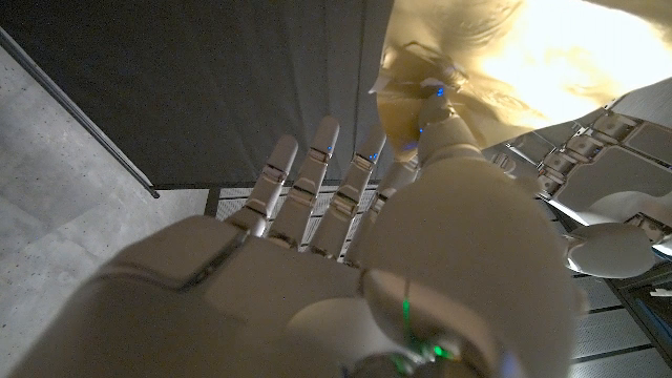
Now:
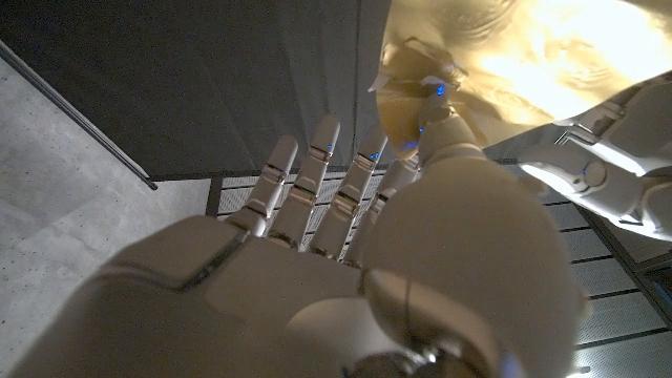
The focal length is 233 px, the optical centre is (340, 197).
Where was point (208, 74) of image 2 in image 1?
[220, 91]
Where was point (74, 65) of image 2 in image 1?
[94, 79]
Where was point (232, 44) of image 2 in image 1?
[245, 66]
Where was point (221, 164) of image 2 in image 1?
[220, 173]
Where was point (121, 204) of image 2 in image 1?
[122, 211]
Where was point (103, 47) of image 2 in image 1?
[124, 65]
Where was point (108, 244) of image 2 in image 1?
[108, 250]
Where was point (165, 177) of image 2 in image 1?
[167, 186]
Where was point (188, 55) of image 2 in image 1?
[203, 74]
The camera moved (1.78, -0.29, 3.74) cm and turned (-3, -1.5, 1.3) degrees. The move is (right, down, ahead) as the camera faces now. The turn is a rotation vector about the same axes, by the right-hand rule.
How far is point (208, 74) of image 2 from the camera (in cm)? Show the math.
Match in image 1: (220, 91)
Lens distortion: small, but non-square pixels can throw off triangulation
Estimated depth ≈ 58.5 cm
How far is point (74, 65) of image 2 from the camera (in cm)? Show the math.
Match in image 1: (94, 79)
Lens distortion: small, but non-square pixels can throw off triangulation
Estimated depth ≈ 54.5 cm
